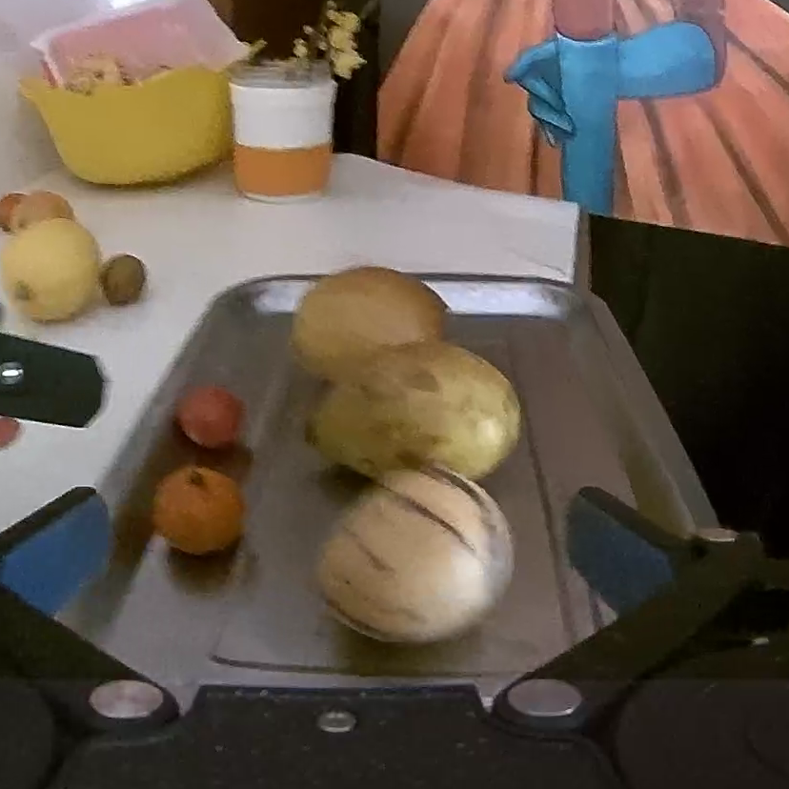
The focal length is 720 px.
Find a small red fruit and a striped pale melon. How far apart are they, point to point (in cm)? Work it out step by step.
Small red fruit: at (211, 416), depth ≈ 26.5 cm
Striped pale melon: at (415, 557), depth ≈ 16.2 cm
Gap across the image ≈ 6.9 cm
Depth gap = 26.5 − 16.2 = 10.3 cm
Straight-line distance = √(gap across the image² + depth gap²) = √(6.9² + 10.3²) = 12.4 cm
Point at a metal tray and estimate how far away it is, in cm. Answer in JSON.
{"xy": [616, 353], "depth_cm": 30.9}
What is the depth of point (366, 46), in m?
0.832
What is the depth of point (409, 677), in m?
0.176
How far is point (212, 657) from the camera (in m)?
0.182
